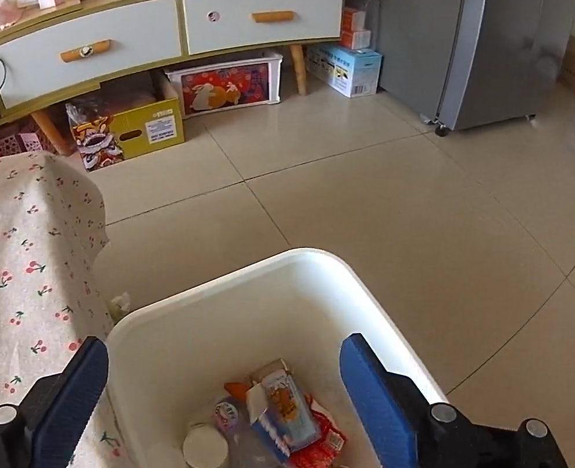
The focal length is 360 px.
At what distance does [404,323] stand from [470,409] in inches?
7.66

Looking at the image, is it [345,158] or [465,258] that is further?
[345,158]

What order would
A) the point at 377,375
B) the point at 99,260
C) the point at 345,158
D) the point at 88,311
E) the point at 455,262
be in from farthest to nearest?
1. the point at 345,158
2. the point at 455,262
3. the point at 99,260
4. the point at 88,311
5. the point at 377,375

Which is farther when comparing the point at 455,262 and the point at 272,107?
the point at 272,107

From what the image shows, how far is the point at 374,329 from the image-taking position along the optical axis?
293mm

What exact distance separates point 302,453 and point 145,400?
20.8cm

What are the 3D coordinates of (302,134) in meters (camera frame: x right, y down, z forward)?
(0.047, -0.272, 0.960)

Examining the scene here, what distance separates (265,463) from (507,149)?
3.896ft

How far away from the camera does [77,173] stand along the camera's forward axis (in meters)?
0.42

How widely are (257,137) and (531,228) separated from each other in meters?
0.78

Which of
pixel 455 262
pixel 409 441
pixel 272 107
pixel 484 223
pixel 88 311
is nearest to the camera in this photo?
pixel 409 441

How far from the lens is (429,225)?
2.482 ft

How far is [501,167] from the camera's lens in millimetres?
960

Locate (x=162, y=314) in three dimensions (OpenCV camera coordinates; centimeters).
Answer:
(-10.1, 6.6, 27.5)

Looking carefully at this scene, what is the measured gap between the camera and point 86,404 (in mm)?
79

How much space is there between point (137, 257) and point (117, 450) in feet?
1.70

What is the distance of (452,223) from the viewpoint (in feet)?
2.52

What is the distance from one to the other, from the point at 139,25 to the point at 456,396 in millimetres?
998

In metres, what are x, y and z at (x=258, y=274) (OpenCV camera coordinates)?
(-0.025, 0.035, 0.313)

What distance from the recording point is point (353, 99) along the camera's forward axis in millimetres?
1137

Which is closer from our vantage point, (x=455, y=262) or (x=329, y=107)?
(x=455, y=262)

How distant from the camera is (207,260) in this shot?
64.5 cm

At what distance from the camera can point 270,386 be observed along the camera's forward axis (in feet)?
1.41
